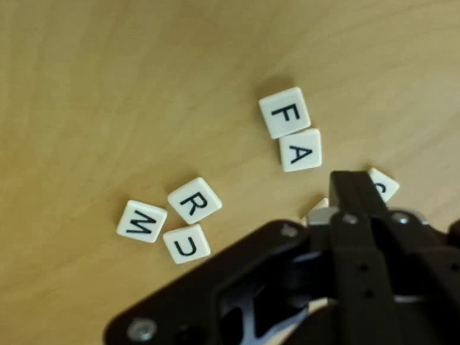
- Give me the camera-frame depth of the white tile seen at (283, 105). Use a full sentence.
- The white tile seen at (283, 105) sits 7.3 in from the camera.
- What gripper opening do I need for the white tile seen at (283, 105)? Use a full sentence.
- The breadth of the white tile seen at (283, 105) is about 0.7 in.
